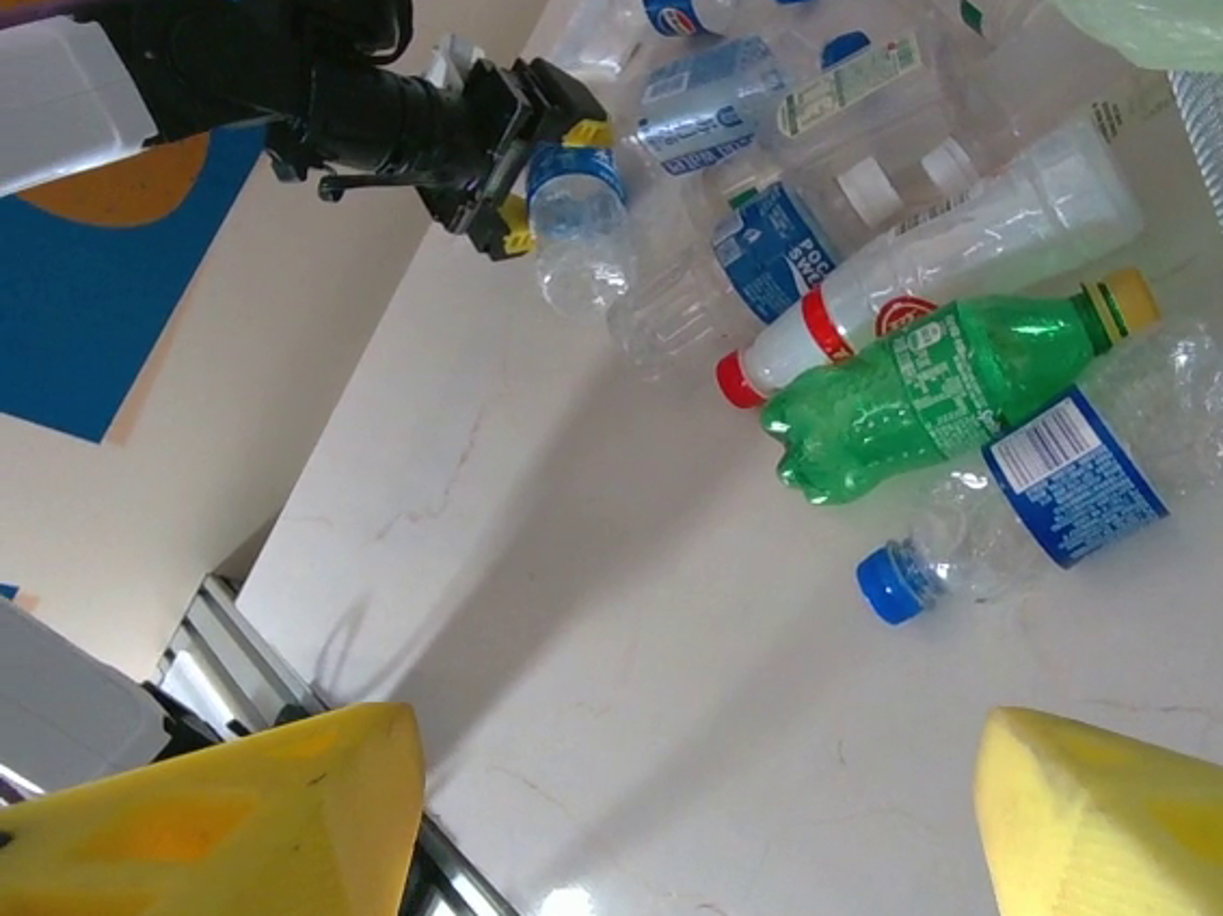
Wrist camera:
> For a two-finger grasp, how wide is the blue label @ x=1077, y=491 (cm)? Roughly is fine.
4 cm
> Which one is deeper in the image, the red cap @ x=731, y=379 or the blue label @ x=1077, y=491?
the red cap
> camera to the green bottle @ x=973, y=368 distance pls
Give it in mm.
327 mm
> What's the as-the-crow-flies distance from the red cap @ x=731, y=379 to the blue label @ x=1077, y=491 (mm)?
190 mm
